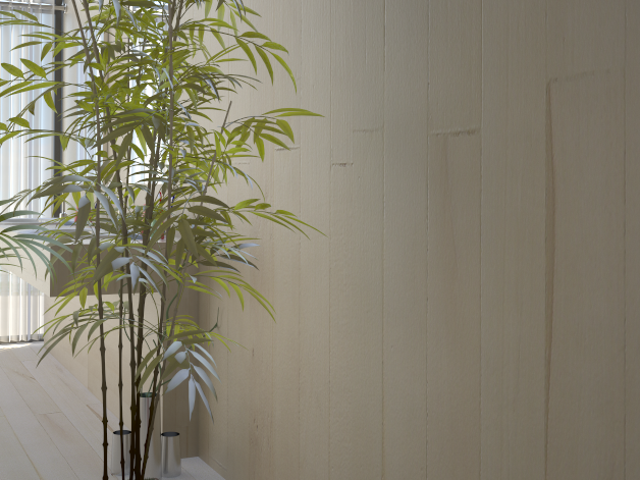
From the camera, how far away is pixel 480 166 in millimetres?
1771

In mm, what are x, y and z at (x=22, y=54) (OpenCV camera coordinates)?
(-1798, -1121, 5312)

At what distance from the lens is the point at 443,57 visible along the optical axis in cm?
187

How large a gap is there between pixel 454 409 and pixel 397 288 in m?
0.31

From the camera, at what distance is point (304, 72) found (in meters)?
2.45

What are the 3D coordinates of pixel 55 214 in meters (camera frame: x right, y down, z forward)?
(-1.64, -0.16, 5.53)

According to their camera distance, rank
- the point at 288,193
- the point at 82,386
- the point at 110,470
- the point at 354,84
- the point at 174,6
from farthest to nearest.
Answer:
1. the point at 82,386
2. the point at 110,470
3. the point at 288,193
4. the point at 354,84
5. the point at 174,6

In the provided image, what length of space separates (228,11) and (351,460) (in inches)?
59.6

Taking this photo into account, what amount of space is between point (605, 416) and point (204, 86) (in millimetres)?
1092

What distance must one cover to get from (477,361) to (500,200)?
32cm

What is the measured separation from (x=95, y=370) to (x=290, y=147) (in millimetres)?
2068

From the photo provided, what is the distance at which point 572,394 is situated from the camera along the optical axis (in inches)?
61.8

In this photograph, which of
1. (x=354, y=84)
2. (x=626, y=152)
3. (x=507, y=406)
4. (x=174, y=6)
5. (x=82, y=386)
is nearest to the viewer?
(x=626, y=152)

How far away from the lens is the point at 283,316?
261 centimetres

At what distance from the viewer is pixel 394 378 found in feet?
6.81

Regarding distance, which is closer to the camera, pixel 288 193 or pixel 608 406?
pixel 608 406

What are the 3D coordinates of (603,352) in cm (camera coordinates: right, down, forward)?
(46, 18, 150)

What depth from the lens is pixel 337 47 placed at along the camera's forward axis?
2277 mm

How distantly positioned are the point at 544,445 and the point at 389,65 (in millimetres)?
898

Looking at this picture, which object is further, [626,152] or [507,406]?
[507,406]

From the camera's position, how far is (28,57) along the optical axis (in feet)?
17.3

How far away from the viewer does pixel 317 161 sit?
239cm

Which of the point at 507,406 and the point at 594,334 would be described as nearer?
the point at 594,334
